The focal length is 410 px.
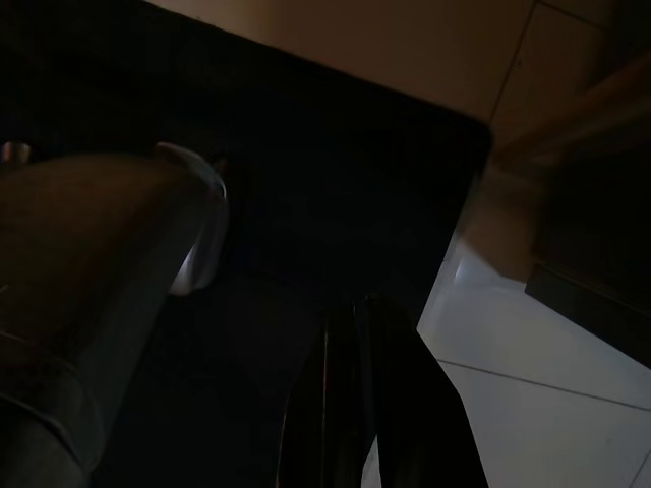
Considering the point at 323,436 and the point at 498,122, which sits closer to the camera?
the point at 323,436

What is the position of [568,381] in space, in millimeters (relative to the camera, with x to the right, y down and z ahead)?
(429, 262, 715)

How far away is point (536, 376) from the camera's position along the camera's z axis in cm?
70.6

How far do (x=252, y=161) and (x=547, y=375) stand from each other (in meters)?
0.616

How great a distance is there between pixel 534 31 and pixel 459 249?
0.336 m

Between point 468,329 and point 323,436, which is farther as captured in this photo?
point 468,329

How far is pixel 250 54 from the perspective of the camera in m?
0.571

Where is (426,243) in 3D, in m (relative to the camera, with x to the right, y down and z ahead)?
(0.159, 0.016, 0.637)

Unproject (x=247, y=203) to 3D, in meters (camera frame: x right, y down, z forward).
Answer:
(-0.112, -0.043, 0.603)

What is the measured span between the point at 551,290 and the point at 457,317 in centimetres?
14.7

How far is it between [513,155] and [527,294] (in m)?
0.233

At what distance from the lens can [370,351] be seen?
3.13 inches

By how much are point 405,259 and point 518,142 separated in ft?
0.764

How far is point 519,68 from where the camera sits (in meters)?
0.605

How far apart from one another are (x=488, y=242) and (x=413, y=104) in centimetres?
24.9

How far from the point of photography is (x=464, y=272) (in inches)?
25.86

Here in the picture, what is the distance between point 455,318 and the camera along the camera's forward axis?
0.674m

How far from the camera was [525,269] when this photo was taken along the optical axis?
0.666 meters

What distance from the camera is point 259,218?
61.0 cm

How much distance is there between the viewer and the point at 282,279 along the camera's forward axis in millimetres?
631

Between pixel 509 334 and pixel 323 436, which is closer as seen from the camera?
pixel 323 436
